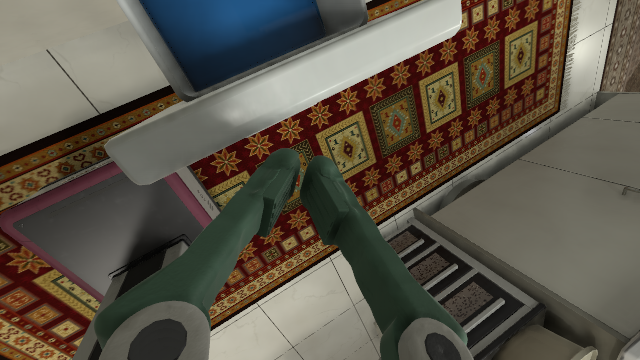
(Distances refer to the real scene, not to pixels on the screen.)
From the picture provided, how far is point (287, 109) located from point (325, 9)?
130 millimetres

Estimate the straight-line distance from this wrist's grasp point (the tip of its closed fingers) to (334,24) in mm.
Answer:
136

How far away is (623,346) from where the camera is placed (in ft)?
2.286

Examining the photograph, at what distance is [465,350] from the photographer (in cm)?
6.3

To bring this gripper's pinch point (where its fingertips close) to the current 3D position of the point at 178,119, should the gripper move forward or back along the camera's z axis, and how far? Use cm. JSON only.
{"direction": "back", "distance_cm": 3.4}

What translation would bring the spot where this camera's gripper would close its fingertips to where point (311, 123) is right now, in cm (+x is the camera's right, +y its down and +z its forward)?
(-2.4, -23.1, 87.4)

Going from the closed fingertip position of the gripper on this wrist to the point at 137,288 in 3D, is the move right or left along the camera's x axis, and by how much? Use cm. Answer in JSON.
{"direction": "left", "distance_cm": 3.1}

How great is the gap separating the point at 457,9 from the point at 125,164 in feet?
0.589

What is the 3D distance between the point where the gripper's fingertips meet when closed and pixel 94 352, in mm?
638

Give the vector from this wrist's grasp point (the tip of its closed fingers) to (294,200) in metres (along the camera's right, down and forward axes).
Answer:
(-0.104, 0.096, 0.969)

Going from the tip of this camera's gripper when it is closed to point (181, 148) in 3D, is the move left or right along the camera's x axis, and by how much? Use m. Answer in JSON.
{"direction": "left", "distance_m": 0.049}

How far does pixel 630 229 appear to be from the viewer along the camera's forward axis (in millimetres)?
928

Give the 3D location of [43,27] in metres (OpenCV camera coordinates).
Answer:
(-0.547, -0.302, 0.483)

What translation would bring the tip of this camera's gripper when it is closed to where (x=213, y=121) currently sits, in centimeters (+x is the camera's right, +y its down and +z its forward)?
(-3.5, -2.2, -2.9)

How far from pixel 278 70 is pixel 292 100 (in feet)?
0.047

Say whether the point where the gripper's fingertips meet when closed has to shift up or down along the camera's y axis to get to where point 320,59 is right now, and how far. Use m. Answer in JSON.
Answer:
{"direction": "up", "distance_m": 0.053}

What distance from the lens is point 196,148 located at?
0.353 feet

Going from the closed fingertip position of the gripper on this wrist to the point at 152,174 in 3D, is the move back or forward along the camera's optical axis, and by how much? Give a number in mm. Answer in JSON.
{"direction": "back", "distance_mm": 30}

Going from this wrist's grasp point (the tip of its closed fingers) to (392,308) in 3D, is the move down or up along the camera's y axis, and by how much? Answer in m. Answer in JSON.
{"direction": "down", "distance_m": 0.043}

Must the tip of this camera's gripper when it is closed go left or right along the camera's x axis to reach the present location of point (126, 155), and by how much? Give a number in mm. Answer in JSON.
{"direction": "left", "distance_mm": 67}
